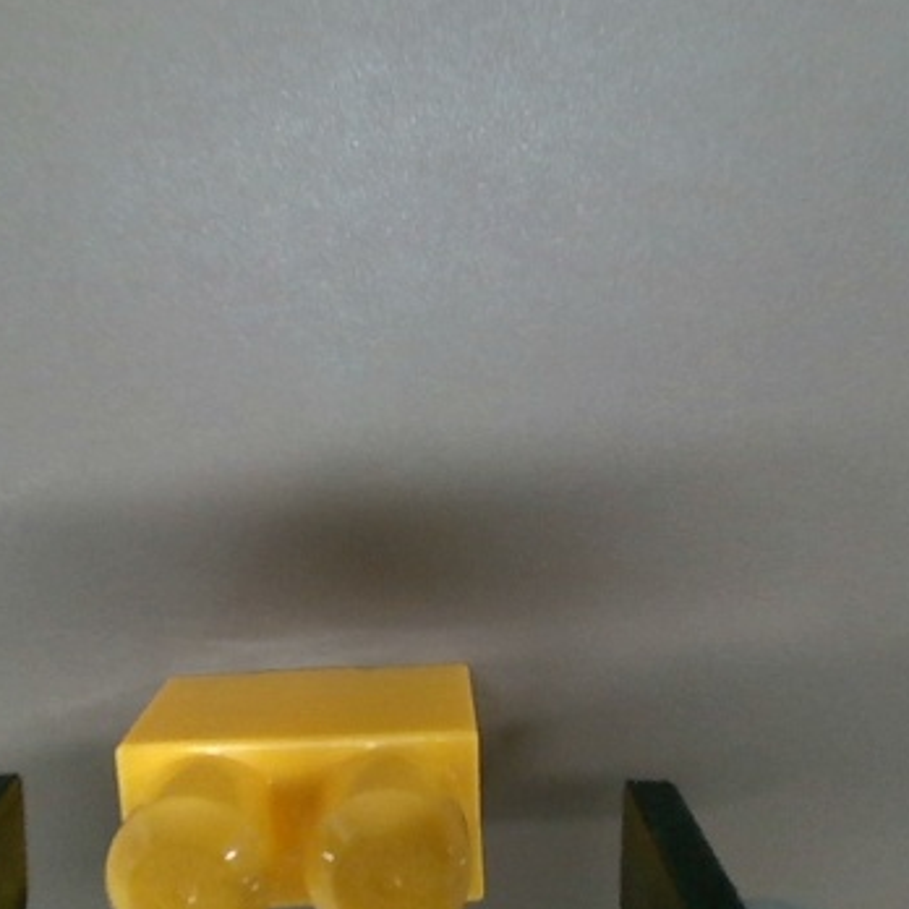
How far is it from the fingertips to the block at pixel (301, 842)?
0.7 centimetres
